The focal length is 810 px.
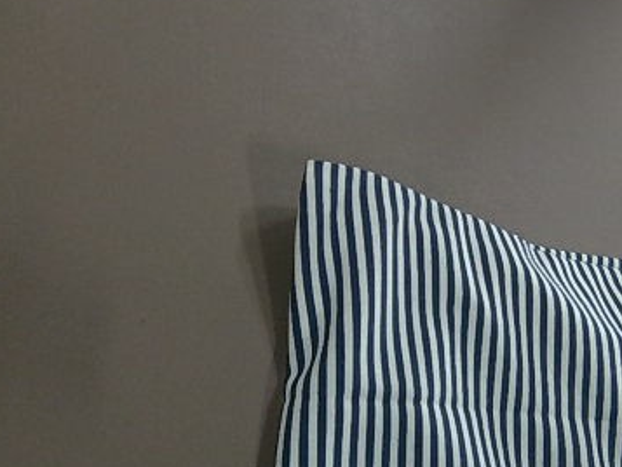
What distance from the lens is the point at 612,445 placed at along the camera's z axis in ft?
1.063

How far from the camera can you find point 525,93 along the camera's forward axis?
383 millimetres

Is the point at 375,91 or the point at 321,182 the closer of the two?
the point at 321,182

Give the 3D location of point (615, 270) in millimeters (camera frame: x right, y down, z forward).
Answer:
(141, 17, 366)

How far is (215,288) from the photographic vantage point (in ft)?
0.975

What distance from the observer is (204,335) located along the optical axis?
0.290 meters

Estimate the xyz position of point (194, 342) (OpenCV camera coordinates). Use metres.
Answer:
(-0.041, 0.038, 0.288)

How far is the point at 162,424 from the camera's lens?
0.901 feet

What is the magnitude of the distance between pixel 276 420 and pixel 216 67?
0.140 m

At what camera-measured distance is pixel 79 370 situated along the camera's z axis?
27.1 centimetres

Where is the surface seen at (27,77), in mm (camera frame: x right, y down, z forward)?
(-101, -56, 298)

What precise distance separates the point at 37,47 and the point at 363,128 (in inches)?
5.11

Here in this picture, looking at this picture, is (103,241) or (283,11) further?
(283,11)

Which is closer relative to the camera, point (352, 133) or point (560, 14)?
point (352, 133)

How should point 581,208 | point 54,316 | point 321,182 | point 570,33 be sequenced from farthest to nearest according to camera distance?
point 570,33 → point 581,208 → point 321,182 → point 54,316

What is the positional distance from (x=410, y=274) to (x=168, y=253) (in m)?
0.092

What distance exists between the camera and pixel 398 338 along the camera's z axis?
1.000 feet

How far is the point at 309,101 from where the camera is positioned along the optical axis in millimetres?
338

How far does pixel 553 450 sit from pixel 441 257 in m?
0.090

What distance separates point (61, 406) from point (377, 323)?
0.112 meters

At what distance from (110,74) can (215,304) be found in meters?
0.095

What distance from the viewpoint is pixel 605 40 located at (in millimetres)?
415

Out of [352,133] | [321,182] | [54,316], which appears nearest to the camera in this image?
[54,316]
